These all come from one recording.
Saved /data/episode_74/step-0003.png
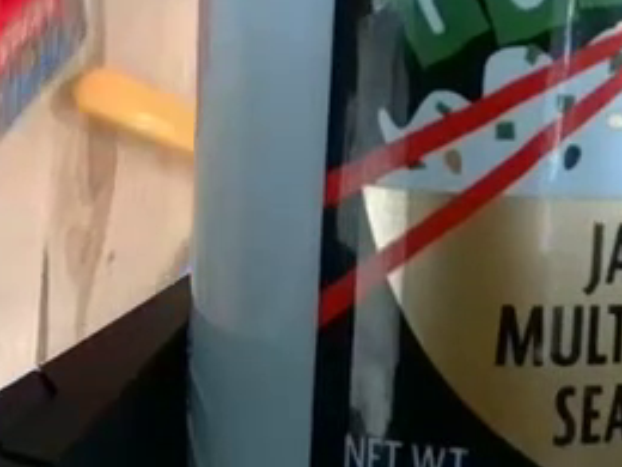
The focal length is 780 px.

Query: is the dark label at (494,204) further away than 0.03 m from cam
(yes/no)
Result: yes
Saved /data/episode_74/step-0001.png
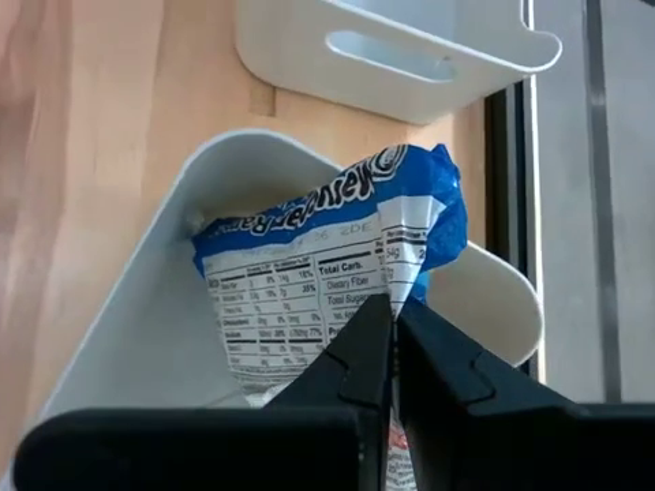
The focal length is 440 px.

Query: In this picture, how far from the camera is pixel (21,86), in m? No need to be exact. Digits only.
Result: 0.19
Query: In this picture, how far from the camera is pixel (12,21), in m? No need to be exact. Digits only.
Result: 0.20
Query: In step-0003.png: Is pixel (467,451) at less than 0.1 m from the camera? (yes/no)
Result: yes
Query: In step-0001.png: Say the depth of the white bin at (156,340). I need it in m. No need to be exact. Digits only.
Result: 0.19
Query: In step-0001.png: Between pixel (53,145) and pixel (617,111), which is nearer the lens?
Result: pixel (53,145)
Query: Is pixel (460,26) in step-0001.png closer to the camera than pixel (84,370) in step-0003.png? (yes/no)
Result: no
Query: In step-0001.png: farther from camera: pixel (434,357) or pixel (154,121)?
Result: pixel (154,121)
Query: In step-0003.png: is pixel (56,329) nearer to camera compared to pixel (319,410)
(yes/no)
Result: no
